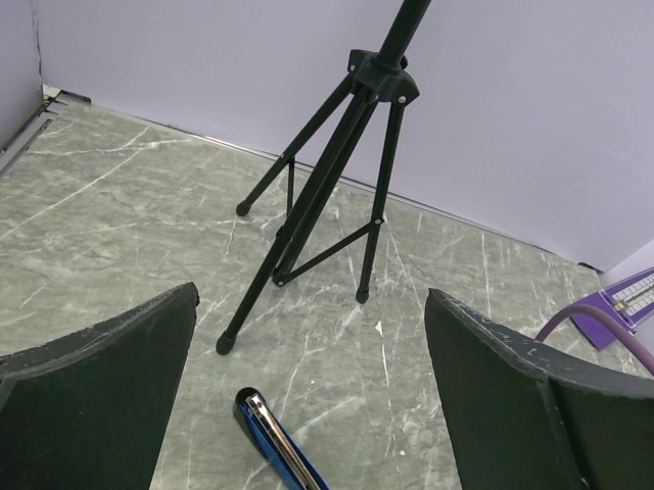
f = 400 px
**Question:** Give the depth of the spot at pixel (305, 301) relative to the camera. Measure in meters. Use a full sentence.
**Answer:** From the viewpoint of this photo, the spot at pixel (305, 301) is 0.535 meters away.

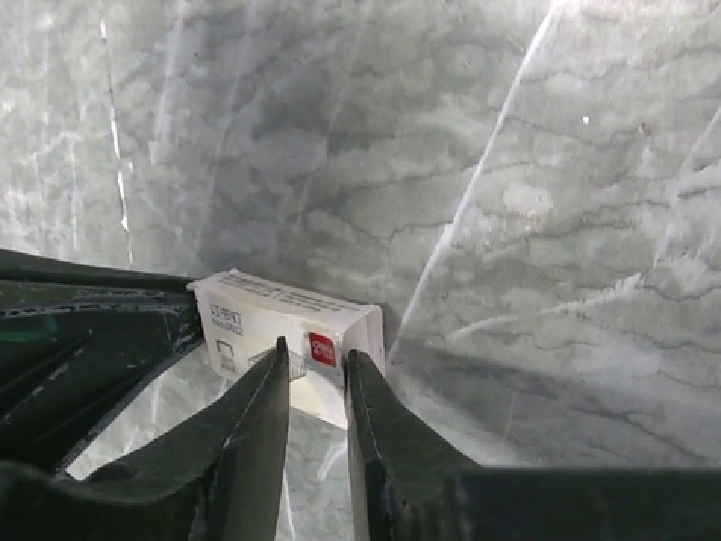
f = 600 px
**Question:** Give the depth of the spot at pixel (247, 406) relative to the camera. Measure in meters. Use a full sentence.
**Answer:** From the viewpoint of this photo, the spot at pixel (247, 406) is 0.102 meters away.

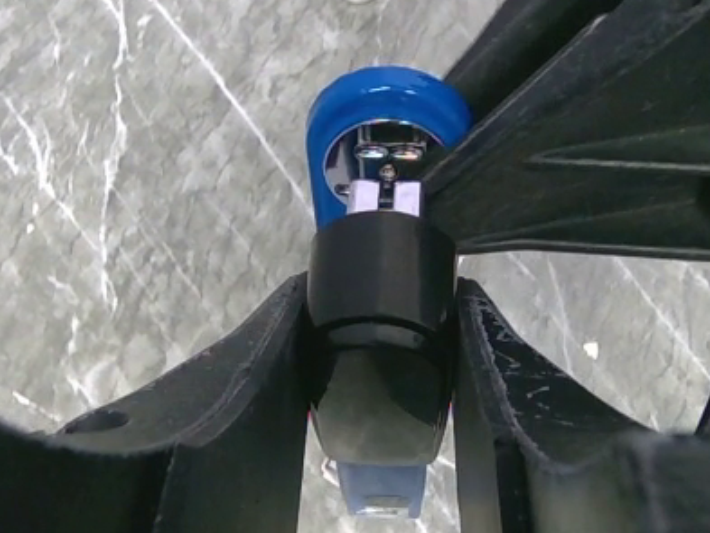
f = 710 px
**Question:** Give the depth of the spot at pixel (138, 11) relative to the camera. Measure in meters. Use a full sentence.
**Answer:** From the viewpoint of this photo, the spot at pixel (138, 11) is 0.406 meters away.

